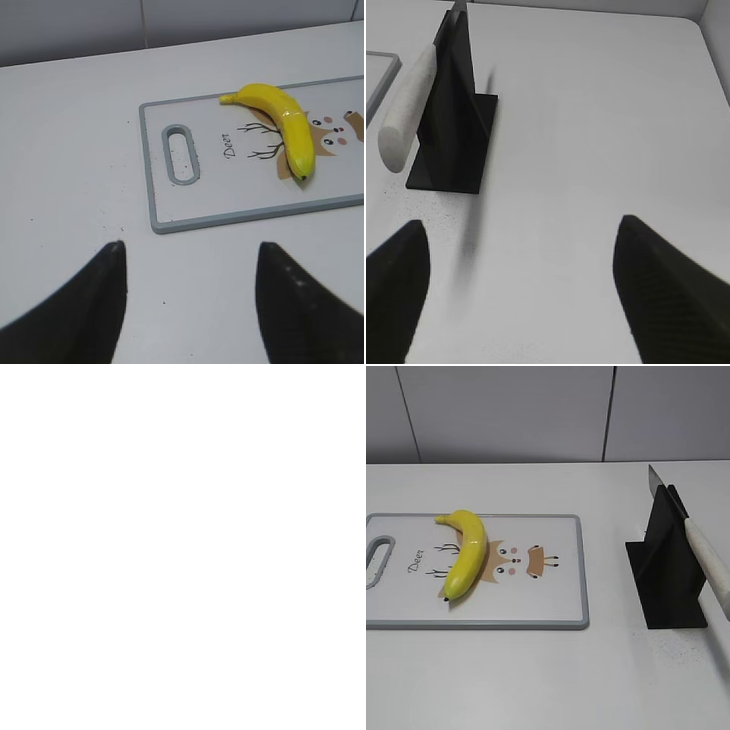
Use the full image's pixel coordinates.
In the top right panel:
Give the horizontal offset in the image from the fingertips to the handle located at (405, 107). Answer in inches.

The left/right gap between the gripper fingers and the handle located at (405, 107) measures 3.2 inches to the left.

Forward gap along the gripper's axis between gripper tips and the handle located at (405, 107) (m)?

Along the tool axis, the handle located at (405, 107) sits beyond the tool tip by 0.159 meters.

